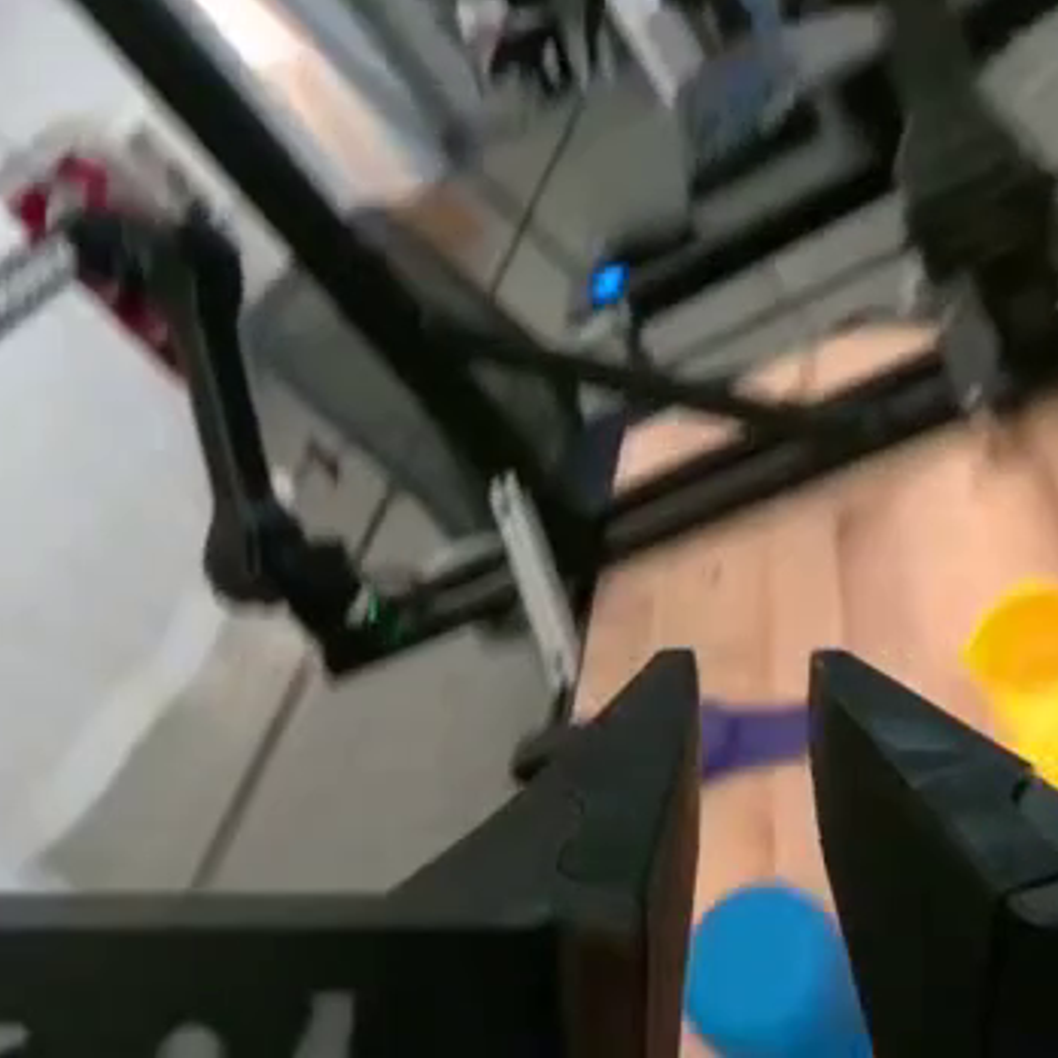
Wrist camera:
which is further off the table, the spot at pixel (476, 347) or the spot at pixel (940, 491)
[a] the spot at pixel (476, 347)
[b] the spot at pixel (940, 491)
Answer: a
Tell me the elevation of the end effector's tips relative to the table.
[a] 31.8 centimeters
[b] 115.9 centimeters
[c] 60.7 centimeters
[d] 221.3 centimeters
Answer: a
